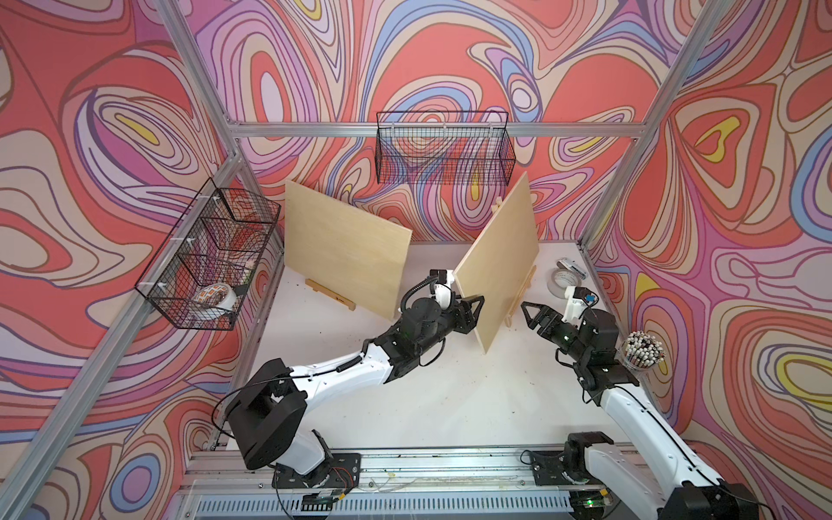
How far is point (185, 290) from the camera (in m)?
0.716
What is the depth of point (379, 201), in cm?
112.9
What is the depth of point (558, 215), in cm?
117.9
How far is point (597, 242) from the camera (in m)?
1.192
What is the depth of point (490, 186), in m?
1.094
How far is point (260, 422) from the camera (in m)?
0.446
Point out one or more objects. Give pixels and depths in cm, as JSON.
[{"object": "patterned tape roll in basket", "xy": [224, 296], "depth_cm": 72.7}, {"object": "small silver metal object", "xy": [570, 265], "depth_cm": 112.2}]
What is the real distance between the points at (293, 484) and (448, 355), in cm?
49.0
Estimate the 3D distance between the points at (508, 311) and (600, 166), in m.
0.563
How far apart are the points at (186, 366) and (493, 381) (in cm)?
78.4
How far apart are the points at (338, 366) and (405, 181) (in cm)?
73.9
